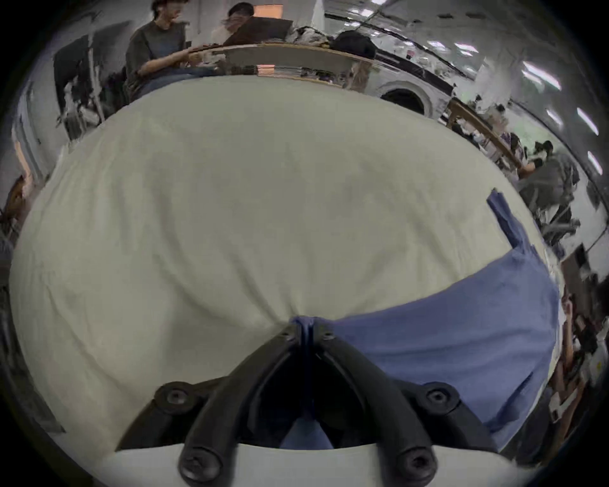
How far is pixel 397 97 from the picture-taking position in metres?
0.815

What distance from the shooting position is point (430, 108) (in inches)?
31.31

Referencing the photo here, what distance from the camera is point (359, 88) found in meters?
0.833
